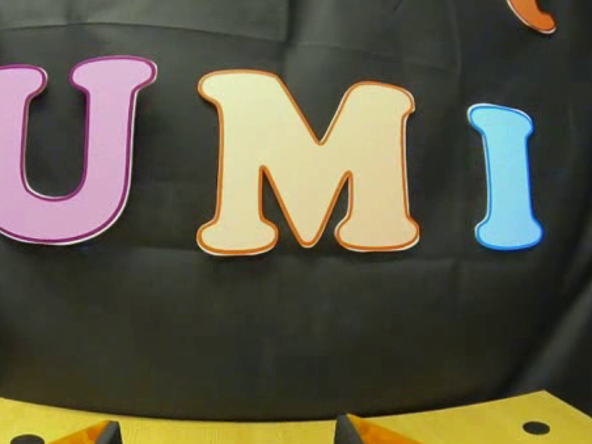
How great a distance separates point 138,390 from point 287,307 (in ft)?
0.908

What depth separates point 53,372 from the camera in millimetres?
531

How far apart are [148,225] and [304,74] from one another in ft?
1.138

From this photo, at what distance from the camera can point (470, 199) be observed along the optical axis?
2.137 feet

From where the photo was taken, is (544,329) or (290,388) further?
(544,329)

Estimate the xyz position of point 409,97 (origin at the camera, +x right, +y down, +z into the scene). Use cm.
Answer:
(18.6, -22.7, 63.2)

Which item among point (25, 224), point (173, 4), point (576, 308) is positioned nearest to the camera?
point (25, 224)

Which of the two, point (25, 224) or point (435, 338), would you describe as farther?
point (435, 338)

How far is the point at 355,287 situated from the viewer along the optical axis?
24.25 inches

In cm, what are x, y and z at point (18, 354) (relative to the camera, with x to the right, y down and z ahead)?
(-42.6, 23.2, 51.6)

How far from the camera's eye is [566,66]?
0.705 m

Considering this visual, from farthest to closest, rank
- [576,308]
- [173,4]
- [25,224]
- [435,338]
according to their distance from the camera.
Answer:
[576,308], [435,338], [173,4], [25,224]

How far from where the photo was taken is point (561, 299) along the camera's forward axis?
0.712 metres

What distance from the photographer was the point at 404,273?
0.630 m

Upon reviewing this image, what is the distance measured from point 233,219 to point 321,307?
196 millimetres

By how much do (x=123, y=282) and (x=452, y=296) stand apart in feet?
1.690

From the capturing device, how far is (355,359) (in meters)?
0.626

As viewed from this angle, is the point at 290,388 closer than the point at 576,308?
Yes

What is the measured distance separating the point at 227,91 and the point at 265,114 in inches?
2.64

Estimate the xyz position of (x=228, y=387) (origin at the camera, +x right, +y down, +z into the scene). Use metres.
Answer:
(-0.098, 0.287, 0.589)

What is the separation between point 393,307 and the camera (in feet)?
2.070

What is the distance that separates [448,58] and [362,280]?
462 mm

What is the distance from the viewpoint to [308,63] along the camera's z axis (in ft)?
1.996
